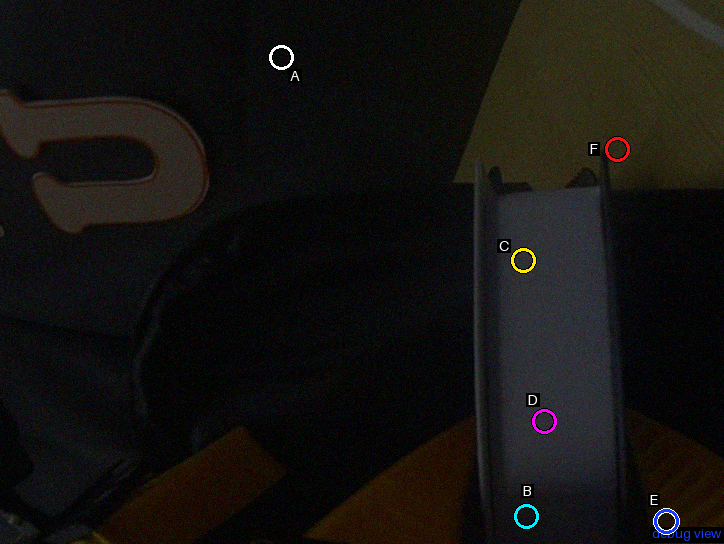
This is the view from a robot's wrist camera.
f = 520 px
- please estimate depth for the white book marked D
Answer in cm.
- The depth is 11 cm.
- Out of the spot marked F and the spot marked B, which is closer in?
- The nearer one is the spot marked B.
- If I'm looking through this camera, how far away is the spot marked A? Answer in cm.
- It's 53 cm away.
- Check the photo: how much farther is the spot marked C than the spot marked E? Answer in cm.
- The spot marked C sits 5 cm further back.
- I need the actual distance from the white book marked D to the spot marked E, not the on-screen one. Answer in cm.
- It's about 4 cm.
